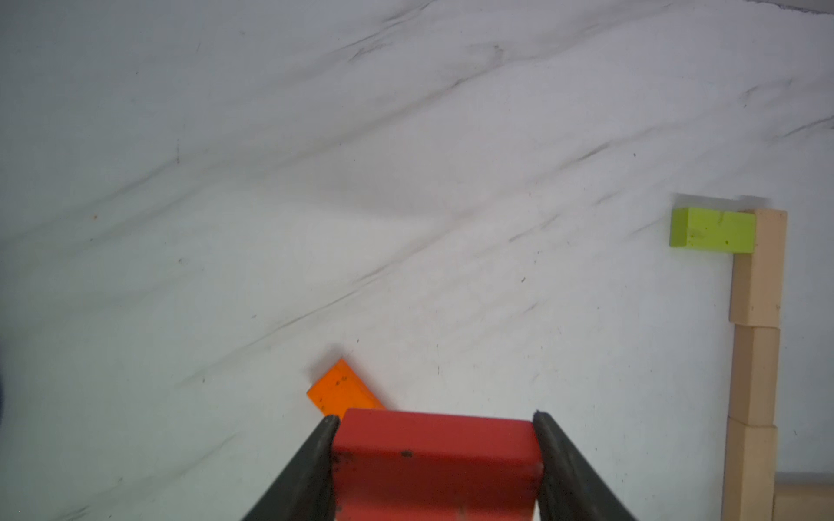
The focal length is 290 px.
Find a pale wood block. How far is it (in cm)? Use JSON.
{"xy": [760, 266], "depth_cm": 23.3}
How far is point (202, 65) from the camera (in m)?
0.200
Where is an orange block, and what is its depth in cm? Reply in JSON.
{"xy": [340, 393], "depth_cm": 19.9}
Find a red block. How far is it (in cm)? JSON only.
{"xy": [418, 467], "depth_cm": 7.6}
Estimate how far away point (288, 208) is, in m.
0.207
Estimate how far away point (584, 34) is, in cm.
23.0
